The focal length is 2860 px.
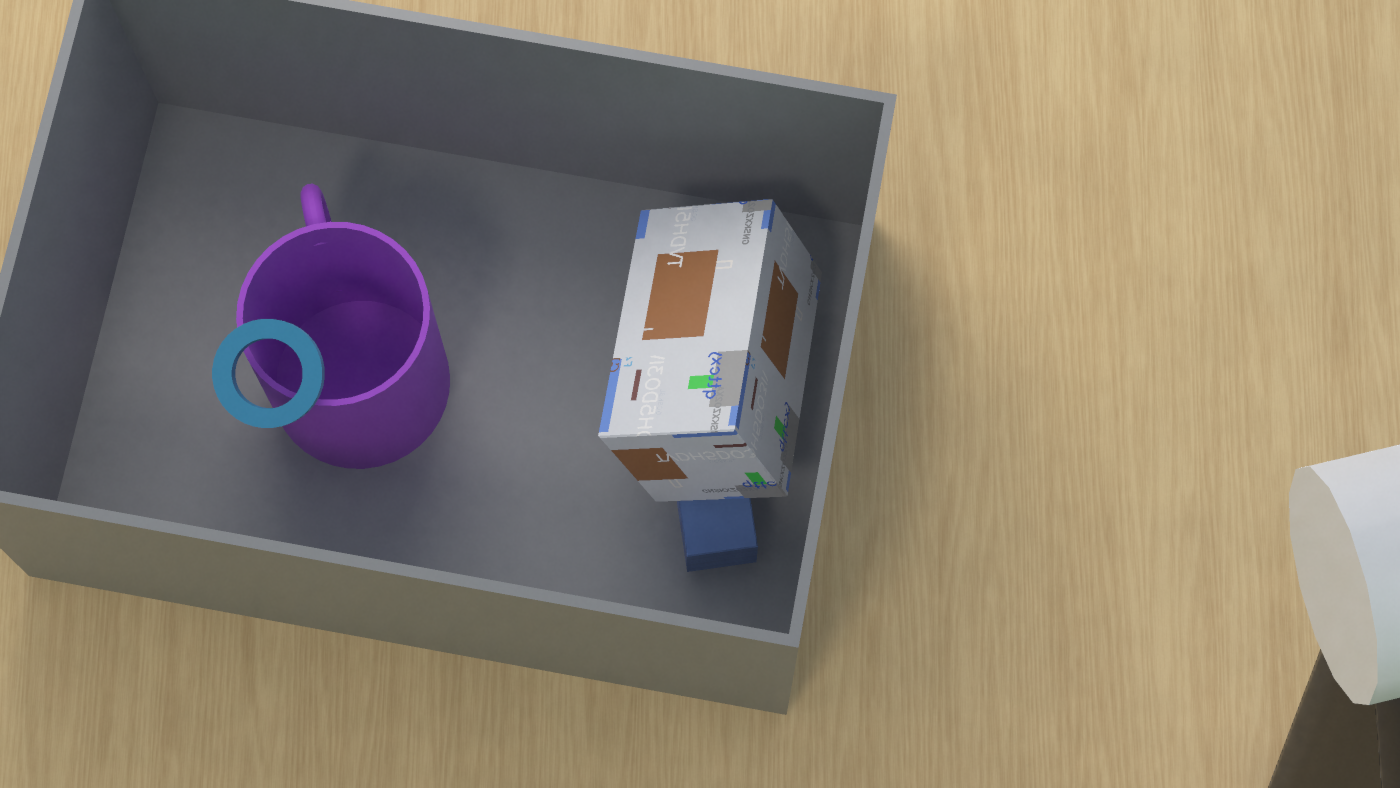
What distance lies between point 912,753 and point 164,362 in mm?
422

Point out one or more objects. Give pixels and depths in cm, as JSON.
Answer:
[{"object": "mug", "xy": [354, 338], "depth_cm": 144.2}, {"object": "block", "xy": [717, 533], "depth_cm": 138.3}]

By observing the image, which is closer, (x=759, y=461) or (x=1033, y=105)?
(x=759, y=461)

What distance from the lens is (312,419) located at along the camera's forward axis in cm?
134.5

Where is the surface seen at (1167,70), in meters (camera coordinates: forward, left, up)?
(1.491, -0.243, 0.168)

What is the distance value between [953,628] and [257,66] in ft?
1.441

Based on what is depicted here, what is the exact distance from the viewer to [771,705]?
137.9 cm

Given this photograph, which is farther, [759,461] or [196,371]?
[196,371]

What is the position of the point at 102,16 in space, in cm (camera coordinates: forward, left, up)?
(135.1, 28.2, 17.8)

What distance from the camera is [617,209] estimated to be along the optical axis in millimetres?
1466

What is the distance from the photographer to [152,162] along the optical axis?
147.3cm

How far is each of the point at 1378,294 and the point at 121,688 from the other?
25.97 inches

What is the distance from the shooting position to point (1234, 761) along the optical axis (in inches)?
54.74

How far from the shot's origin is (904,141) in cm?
148.0

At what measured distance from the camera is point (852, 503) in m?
1.426

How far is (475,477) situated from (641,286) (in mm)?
137

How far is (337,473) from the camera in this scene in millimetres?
1427

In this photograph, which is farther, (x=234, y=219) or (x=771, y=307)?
(x=234, y=219)
